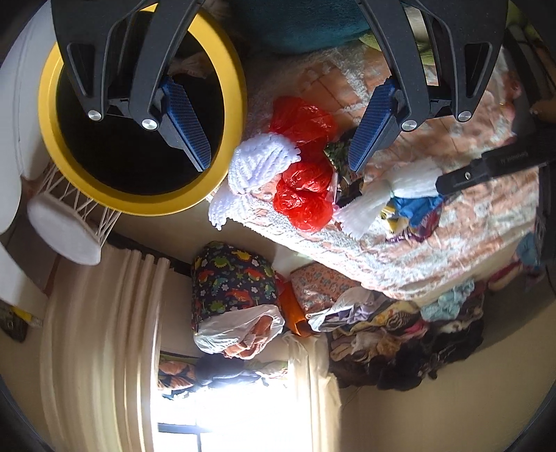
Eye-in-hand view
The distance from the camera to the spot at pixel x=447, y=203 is 10.1 inches.
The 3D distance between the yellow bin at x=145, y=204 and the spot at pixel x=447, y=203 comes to 17.4 inches.
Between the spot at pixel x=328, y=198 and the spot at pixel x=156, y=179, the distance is 8.6 inches.
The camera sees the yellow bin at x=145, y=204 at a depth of 9.4 inches.
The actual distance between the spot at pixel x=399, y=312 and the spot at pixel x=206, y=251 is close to 55.9 inches.
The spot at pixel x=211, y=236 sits 45.3 inches from the camera.
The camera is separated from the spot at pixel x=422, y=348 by 44.5 inches.
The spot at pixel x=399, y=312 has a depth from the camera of 52.1 inches.
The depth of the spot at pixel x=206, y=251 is 46.0 inches.
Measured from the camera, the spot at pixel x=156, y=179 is 9.7 inches away.
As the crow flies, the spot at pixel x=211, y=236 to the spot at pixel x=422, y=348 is 67.1 inches.
